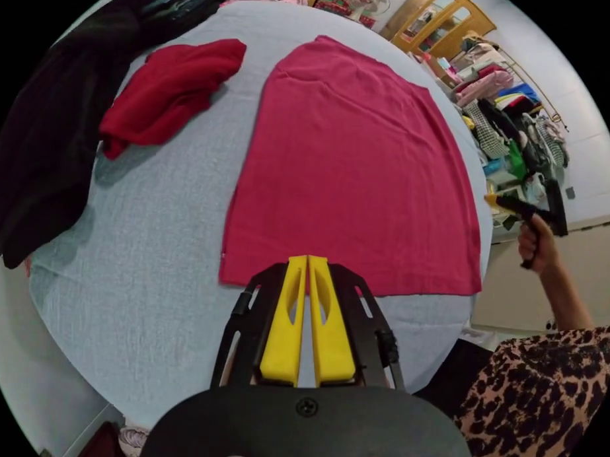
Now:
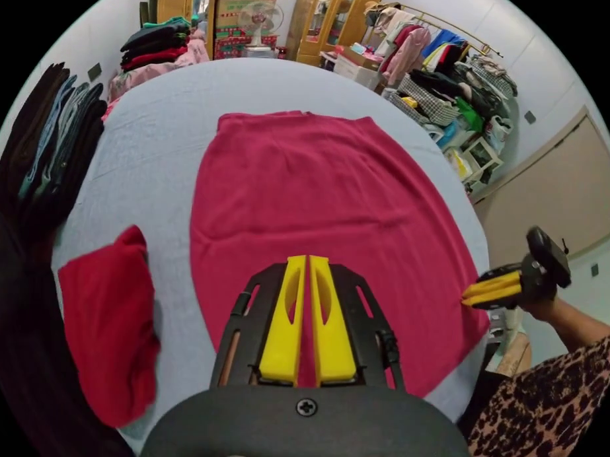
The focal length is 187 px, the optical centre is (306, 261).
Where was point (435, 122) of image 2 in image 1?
[483, 149]
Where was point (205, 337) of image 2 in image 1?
[249, 116]
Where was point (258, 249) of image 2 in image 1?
[319, 94]
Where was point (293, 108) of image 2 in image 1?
[372, 57]
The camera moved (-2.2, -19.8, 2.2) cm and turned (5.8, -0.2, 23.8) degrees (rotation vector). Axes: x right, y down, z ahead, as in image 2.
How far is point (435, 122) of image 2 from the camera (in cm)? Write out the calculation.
In image 1: (483, 149)
Lens distortion: too large to triangulate
Depth by eye ≈ 86.1 cm
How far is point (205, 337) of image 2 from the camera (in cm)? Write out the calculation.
In image 1: (249, 116)
Lens distortion: too large to triangulate
Depth by eye ≈ 17.5 cm
